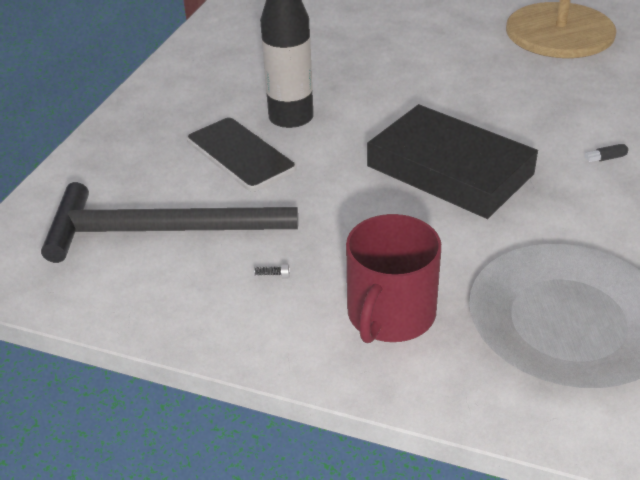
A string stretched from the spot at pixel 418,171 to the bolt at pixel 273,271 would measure 21.9 cm.
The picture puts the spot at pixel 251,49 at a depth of 127.3 cm.
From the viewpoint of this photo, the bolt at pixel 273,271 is 88.9 cm away.
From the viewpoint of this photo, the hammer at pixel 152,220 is 94.2 cm away.
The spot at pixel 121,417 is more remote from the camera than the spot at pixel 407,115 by 81.1 cm.
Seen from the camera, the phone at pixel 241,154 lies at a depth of 105.3 cm.
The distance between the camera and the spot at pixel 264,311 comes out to 85.8 cm.
